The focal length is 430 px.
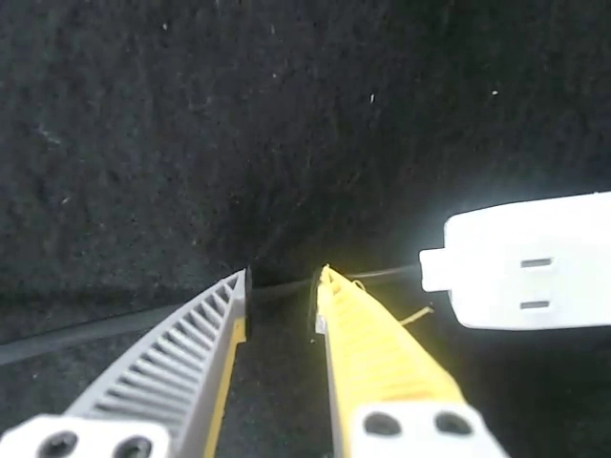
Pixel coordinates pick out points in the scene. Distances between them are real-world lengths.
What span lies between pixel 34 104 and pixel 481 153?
117mm

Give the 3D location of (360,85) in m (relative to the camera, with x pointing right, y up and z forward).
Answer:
(0.017, 0.035, 0.112)

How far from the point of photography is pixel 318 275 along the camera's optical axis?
12.1 centimetres

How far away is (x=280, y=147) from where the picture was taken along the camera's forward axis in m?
0.115

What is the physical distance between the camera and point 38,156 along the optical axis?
0.112m

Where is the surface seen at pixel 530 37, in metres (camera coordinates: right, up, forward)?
(0.061, 0.048, 0.112)

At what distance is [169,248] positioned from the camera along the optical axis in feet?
0.389

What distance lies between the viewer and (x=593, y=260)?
0.341 feet

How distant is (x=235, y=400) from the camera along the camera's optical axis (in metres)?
0.129

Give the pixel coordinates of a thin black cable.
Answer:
(95, 333)

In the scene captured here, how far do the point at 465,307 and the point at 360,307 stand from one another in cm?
3.0

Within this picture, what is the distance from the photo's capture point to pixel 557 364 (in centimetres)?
13.1

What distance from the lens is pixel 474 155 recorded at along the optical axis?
11.7cm

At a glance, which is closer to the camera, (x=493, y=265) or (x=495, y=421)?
(x=493, y=265)

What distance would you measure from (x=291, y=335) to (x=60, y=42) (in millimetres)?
97

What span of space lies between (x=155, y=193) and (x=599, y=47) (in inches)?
4.84

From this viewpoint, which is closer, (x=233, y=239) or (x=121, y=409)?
(x=121, y=409)
